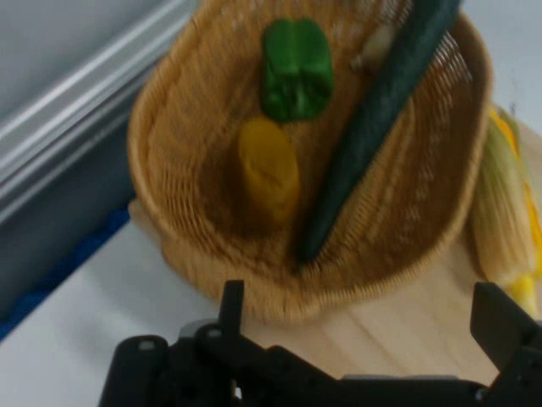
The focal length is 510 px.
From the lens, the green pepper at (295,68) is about 44 centimeters away.
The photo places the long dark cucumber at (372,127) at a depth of 42 centimeters.
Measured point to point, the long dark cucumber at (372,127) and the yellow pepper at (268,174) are 10 centimeters apart.
